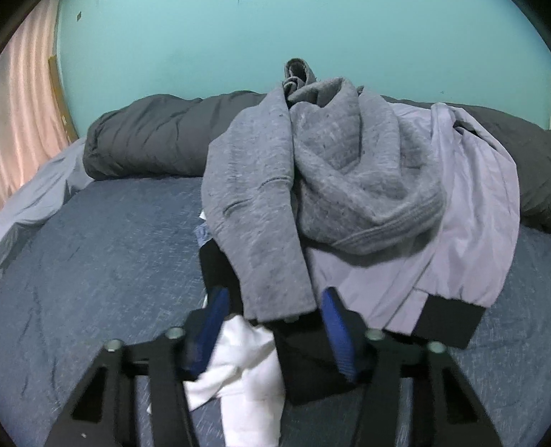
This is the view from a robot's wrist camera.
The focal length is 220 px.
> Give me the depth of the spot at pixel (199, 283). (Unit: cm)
Close to 29.8 cm.
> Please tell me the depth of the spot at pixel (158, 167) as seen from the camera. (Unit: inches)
The spot at pixel (158, 167) sits about 21.2 in away.
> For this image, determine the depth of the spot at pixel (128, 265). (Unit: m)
It's roughly 0.334 m from the lens.
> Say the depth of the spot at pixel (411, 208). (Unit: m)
Roughly 0.125 m from the viewpoint.
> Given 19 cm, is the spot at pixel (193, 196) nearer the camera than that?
No.
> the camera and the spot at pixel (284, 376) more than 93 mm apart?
Yes.
